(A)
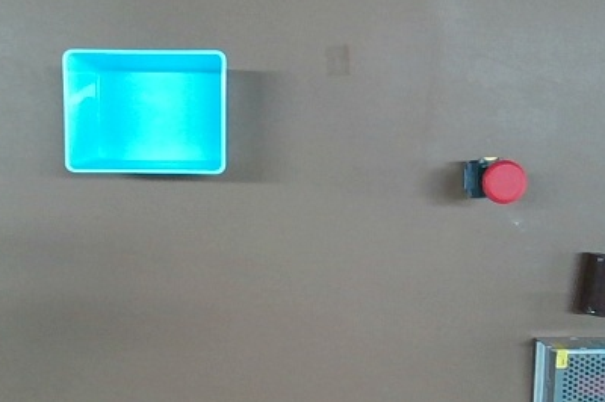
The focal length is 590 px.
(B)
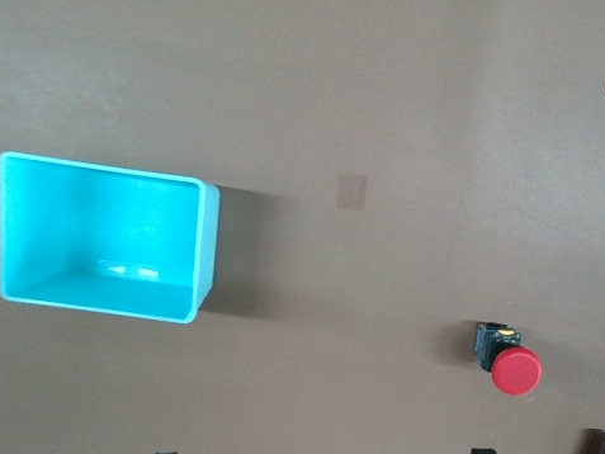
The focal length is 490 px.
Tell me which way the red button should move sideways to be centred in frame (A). left
